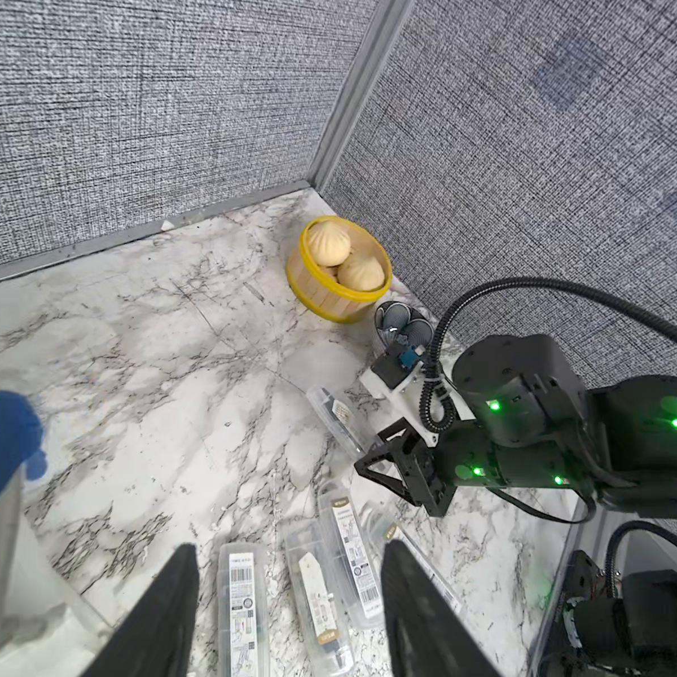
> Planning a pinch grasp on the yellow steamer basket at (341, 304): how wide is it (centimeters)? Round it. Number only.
15
